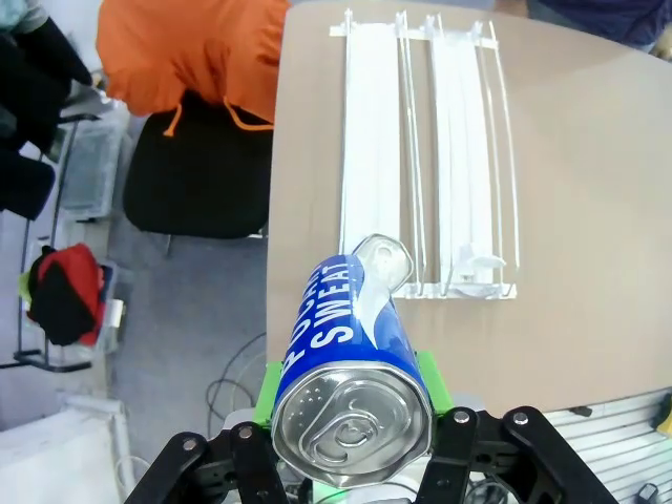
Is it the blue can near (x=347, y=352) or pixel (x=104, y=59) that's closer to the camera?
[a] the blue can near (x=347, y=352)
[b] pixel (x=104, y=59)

[a]

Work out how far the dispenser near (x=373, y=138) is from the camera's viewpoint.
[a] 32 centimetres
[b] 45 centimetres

[b]

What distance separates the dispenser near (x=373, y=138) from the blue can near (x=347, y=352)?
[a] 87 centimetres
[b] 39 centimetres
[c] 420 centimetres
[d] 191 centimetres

[b]

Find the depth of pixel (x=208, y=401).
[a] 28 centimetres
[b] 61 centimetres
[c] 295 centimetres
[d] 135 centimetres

[d]

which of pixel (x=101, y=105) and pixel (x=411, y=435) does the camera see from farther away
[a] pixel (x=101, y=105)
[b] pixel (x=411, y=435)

[a]

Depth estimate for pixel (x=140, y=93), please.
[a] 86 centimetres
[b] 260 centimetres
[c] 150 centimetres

[a]

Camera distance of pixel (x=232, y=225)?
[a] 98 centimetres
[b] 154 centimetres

[a]

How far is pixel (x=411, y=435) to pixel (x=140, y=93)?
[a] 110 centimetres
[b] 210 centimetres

[a]

